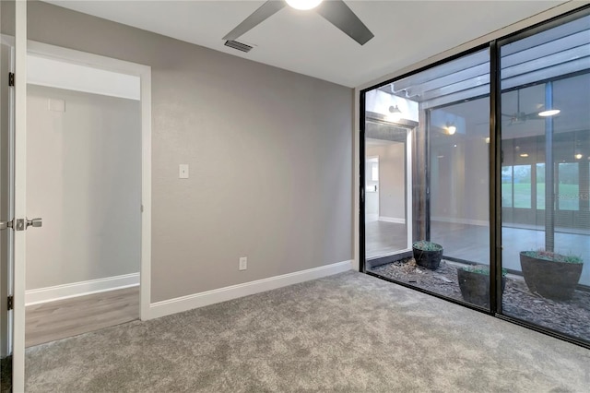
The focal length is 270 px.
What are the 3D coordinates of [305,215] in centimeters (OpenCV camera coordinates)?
(13, 23, 333)

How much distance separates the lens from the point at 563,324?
2160mm

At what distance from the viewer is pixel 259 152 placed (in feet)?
9.74

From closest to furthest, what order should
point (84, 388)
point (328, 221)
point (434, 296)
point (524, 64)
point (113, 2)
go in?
1. point (84, 388)
2. point (113, 2)
3. point (524, 64)
4. point (434, 296)
5. point (328, 221)

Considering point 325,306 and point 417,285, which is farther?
point 417,285

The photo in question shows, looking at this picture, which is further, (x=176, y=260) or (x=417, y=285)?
(x=417, y=285)

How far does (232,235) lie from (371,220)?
2119 mm

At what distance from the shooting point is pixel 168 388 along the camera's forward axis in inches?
61.0

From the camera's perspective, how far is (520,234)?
236cm

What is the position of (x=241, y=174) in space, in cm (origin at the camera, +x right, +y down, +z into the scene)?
(-56, -23, 286)

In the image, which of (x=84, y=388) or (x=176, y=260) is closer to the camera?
(x=84, y=388)

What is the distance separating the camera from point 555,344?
2.00m

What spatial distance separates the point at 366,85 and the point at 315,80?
737 mm

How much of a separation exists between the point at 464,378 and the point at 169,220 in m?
2.49

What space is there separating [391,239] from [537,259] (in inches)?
82.2

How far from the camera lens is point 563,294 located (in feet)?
7.21

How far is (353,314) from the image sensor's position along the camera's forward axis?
8.11 feet

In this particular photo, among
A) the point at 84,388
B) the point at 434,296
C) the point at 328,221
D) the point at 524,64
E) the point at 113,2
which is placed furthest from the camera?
the point at 328,221

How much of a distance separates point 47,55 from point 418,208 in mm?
4159

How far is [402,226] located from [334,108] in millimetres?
2133

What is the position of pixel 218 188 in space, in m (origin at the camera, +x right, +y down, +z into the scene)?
(-0.78, -0.08, 2.73)

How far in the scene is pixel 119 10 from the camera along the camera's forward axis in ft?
6.82

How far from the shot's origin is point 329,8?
59.3 inches
